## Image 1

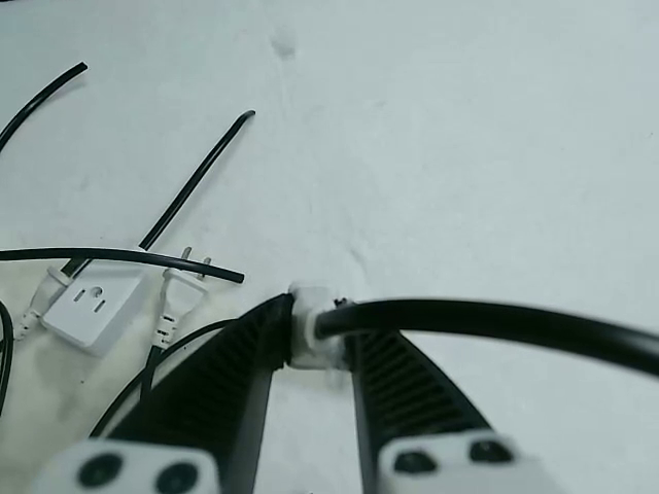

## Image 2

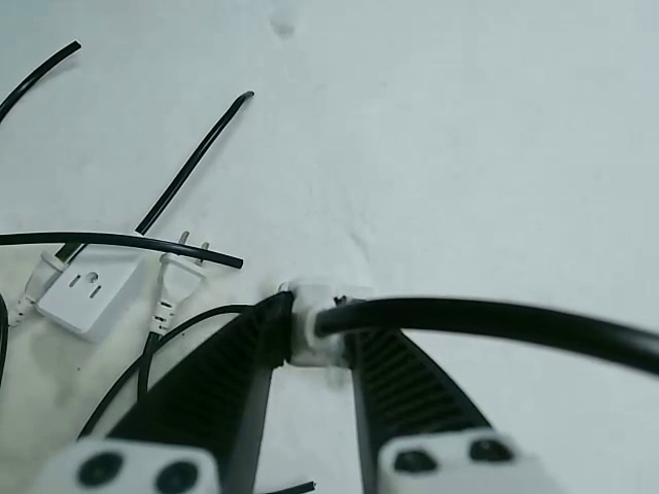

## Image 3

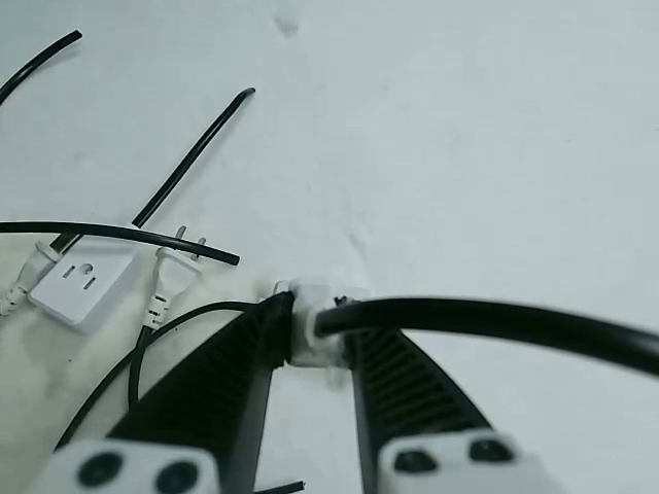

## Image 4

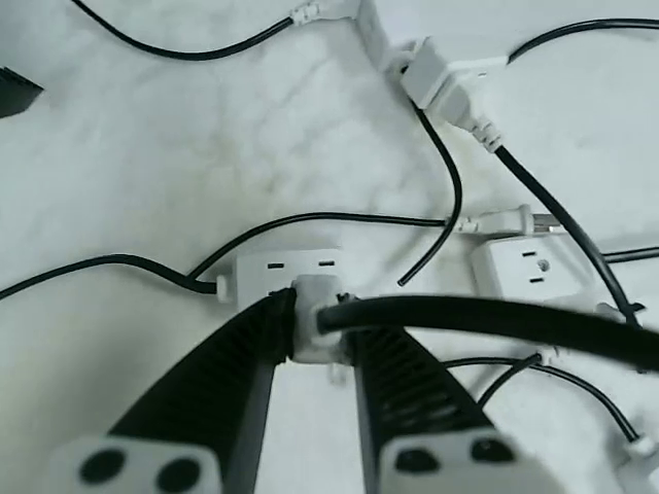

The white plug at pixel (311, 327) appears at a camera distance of 4.9 inches.
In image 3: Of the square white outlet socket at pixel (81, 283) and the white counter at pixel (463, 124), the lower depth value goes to the square white outlet socket.
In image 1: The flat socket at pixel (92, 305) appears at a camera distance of 8.6 inches.
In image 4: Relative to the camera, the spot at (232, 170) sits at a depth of 9.3 inches.
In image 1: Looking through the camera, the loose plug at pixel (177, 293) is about 8.9 inches away.
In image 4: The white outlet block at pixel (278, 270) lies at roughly 8.5 inches from the camera.
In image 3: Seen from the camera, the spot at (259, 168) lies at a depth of 10.7 inches.
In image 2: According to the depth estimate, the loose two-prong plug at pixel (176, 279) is 8.8 inches from the camera.
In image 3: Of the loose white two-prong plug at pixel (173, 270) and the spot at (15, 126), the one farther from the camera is the spot at (15, 126).
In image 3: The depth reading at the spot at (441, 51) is 12.8 inches.
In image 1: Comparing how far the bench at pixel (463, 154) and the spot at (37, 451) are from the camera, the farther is the bench at pixel (463, 154).
